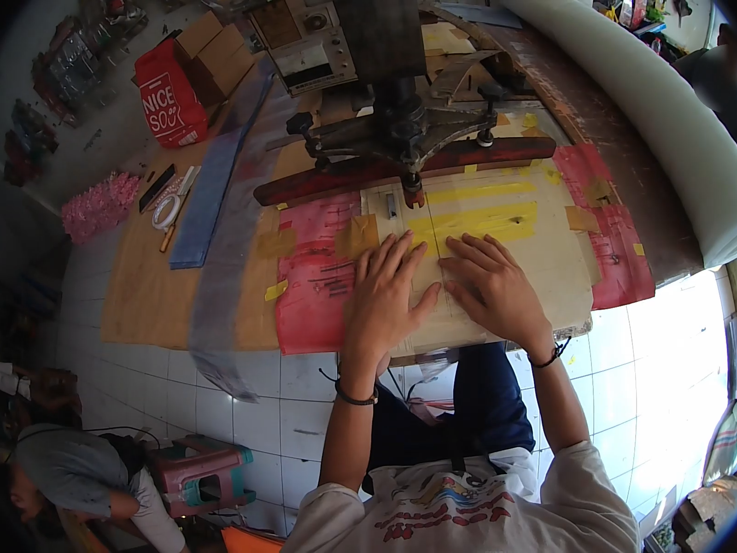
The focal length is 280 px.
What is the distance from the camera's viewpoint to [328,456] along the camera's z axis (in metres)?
0.349

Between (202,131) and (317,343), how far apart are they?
0.693m

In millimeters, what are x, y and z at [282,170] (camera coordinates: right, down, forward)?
(-168, -206, 505)

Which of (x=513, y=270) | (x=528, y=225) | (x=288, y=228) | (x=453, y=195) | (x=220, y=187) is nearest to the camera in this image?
(x=513, y=270)

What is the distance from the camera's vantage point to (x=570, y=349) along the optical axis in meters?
0.990

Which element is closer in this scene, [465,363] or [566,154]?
[566,154]

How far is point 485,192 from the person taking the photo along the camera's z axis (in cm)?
39.3

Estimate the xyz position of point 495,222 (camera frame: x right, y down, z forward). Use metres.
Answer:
(0.183, -0.078, 0.375)

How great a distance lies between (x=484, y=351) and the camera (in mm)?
498

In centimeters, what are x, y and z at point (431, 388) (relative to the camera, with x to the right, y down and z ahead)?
(25.8, 45.9, 108.0)

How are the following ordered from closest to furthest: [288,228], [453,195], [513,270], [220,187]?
[513,270] < [453,195] < [288,228] < [220,187]

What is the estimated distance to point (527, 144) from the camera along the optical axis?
34.7cm

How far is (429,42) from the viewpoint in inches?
23.05

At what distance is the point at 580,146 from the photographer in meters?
0.378

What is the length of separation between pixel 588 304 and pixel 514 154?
0.805 ft

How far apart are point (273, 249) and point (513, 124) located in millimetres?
496

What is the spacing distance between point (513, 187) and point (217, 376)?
0.586 metres

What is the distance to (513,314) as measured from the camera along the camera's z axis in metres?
0.290

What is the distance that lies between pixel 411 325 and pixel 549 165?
35.8cm

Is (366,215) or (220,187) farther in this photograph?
(220,187)

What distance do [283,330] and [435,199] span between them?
0.294m

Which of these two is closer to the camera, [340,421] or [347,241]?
[340,421]

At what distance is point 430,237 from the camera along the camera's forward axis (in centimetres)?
39.0
